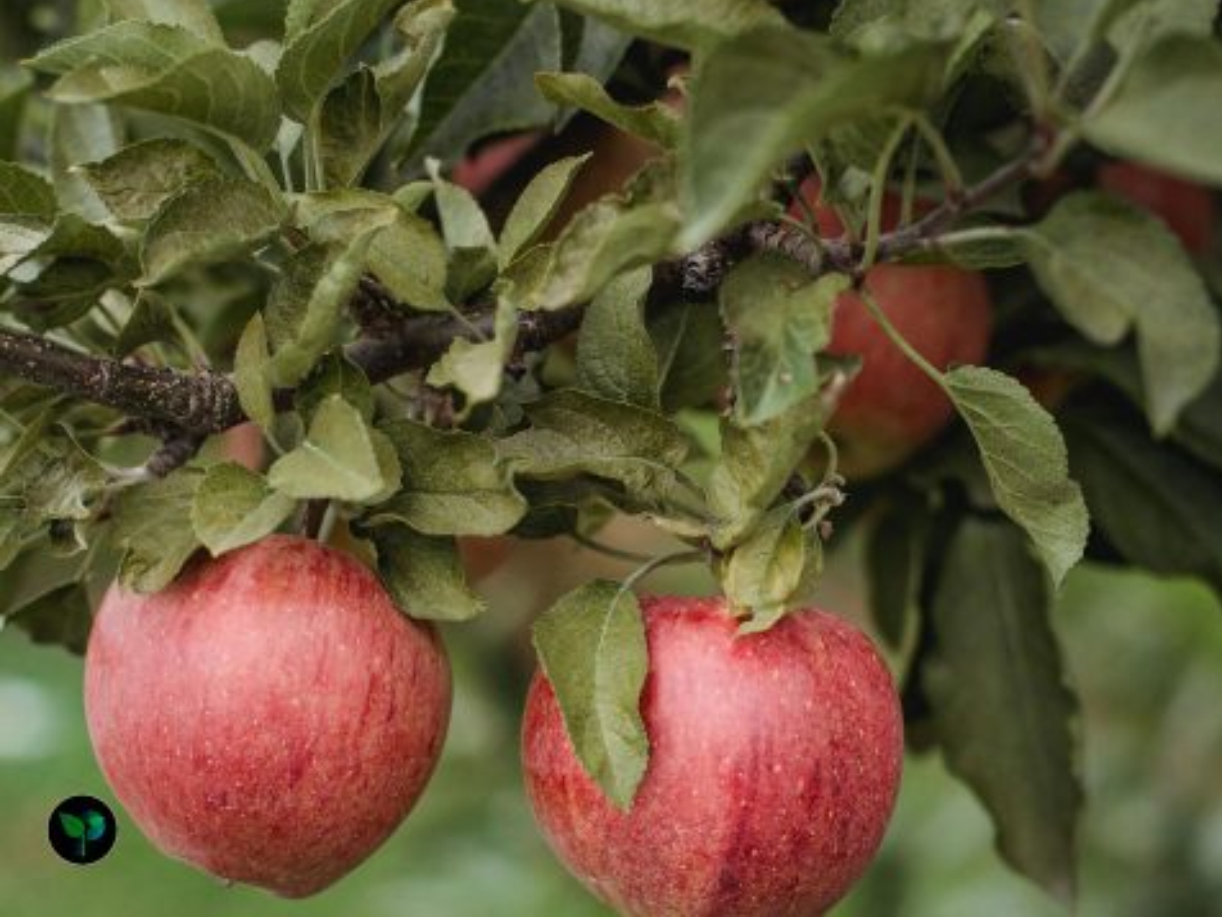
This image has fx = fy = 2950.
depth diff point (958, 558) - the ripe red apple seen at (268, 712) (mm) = 211
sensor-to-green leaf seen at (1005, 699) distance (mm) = 757
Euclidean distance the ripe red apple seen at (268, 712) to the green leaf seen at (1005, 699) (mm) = 247
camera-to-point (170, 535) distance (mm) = 583
